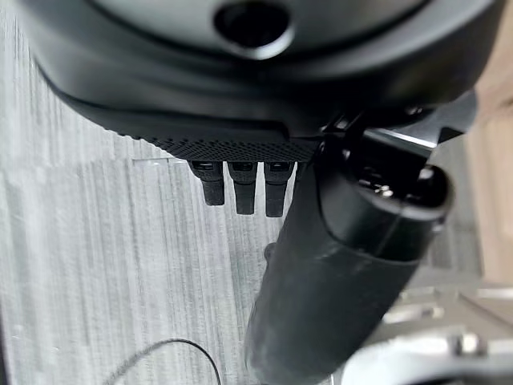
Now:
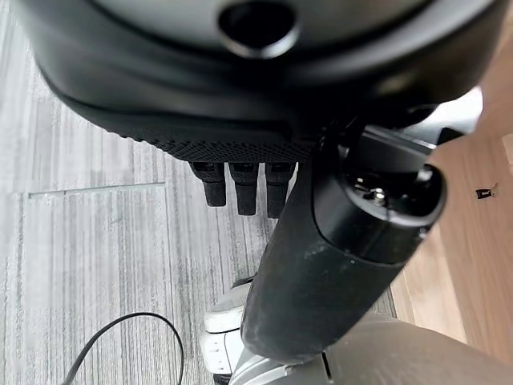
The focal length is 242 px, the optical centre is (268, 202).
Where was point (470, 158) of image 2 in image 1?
out of view
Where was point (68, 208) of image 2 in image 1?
[172, 177]
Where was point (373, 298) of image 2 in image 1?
on the gripper
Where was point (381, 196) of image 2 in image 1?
on the gripper
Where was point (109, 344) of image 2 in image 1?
[223, 301]
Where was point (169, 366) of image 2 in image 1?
hidden
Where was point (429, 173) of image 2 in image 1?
on the gripper
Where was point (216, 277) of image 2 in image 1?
hidden
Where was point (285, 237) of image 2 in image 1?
on the gripper
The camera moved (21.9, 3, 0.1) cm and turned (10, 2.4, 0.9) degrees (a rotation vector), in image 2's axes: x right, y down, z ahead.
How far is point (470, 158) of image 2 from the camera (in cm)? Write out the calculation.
Match in image 1: out of view, so can't triangulate
Depth ≈ 60.7 cm
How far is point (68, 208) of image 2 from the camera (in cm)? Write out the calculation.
Match in image 1: (172, 177)
Lens distortion: small
With the camera's turn undone = (172, 177) rotated by (-10, -2.4, -0.9) degrees = (160, 221)
Disparity in x = 160 − 68 = 92 px
Pixels from centre = 160 − 268 = -108 px
Depth = (focal length × move right − pixels from centre × move ahead) ÷ disparity = (242 × 21.9 − (-108) × 0.1) ÷ 92 = (5299.8 − (-10.8)) ÷ 92 = 5310.6 ÷ 92 = 57.7 cm
